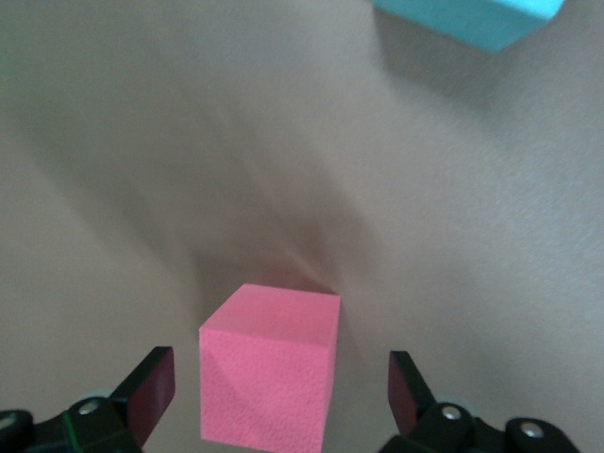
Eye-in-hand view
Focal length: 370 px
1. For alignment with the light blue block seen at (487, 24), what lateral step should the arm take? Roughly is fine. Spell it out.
seven centimetres to the right
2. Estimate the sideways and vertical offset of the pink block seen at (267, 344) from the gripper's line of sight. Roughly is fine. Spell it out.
zero centimetres to the left / two centimetres up
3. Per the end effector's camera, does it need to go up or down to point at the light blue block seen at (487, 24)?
up
